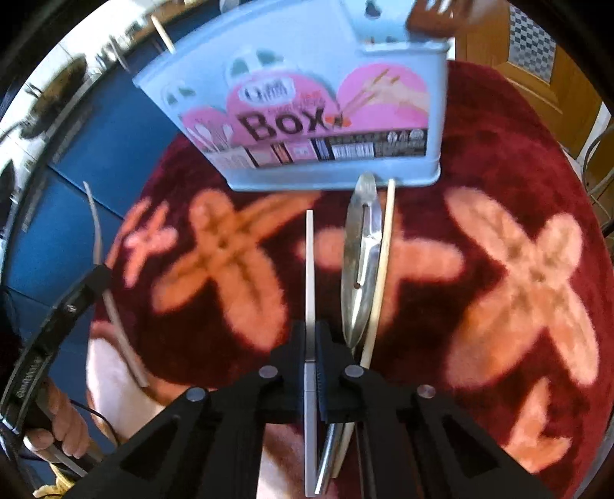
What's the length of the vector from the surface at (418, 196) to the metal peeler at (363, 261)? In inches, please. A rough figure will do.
3
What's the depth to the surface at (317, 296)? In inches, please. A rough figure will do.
5
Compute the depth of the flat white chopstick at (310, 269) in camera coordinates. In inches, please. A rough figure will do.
5
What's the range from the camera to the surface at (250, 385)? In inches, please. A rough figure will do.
3
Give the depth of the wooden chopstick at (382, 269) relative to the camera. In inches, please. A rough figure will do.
5
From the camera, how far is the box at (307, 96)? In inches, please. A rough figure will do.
4
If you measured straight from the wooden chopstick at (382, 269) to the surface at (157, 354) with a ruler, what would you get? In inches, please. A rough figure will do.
7
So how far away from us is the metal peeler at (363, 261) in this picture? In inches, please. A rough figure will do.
5
